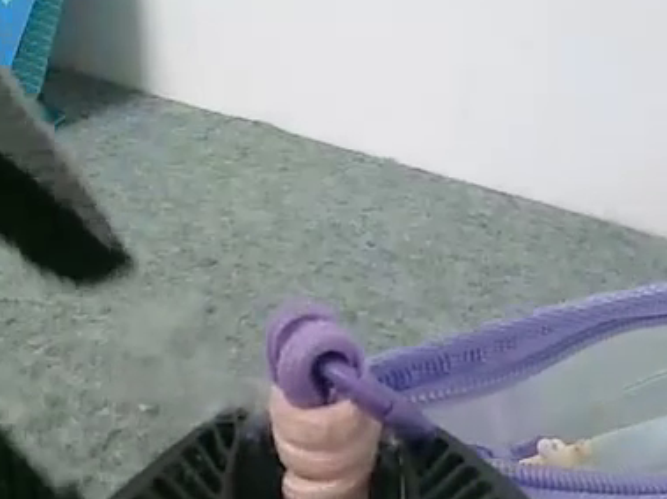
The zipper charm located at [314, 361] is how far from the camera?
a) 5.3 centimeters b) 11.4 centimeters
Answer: b
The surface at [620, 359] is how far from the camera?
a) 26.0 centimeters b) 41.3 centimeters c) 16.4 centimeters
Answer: b
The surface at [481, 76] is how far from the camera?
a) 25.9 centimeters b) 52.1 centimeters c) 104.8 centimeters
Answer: b
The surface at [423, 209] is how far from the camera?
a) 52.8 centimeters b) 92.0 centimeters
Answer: a
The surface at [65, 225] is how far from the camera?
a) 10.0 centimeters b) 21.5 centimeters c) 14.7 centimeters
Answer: c
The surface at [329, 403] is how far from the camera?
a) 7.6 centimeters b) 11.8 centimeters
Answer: b
